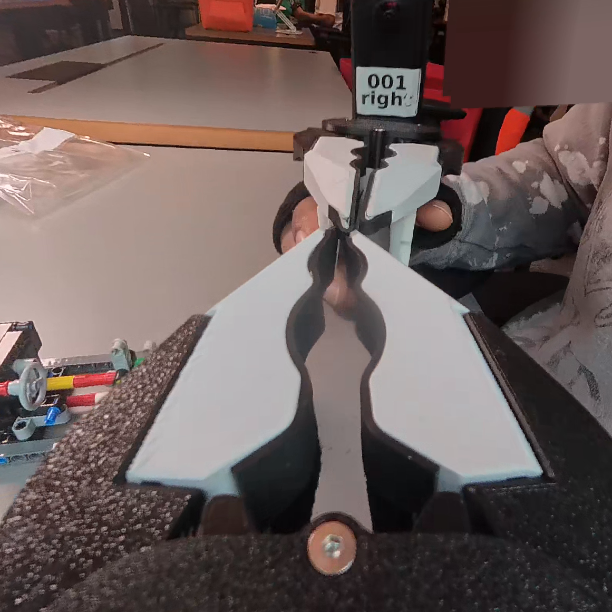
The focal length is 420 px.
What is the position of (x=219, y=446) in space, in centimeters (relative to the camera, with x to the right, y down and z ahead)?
(-1.3, 2.2, 7.1)

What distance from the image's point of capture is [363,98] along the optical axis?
258mm

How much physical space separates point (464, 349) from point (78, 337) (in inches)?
12.55

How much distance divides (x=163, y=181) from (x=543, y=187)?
1.503 feet

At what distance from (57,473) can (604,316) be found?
22.4 cm

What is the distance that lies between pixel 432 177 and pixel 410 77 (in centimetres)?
10.9

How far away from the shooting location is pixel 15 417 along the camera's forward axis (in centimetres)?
25.6

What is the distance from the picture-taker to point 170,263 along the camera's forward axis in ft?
1.369

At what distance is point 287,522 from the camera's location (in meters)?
0.224

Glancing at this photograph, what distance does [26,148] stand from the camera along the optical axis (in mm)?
592

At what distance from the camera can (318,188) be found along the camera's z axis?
6.51 inches

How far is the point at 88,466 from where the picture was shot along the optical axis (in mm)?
71

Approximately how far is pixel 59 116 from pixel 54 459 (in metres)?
0.751

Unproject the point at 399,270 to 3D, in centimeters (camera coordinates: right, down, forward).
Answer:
(2.5, -1.0, 10.9)

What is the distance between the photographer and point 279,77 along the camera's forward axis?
107.6 centimetres

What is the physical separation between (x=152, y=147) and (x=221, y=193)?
20.7 centimetres

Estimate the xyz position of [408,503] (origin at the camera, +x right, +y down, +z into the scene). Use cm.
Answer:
(1.9, 3.5, 7.8)

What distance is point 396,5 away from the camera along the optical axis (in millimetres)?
214
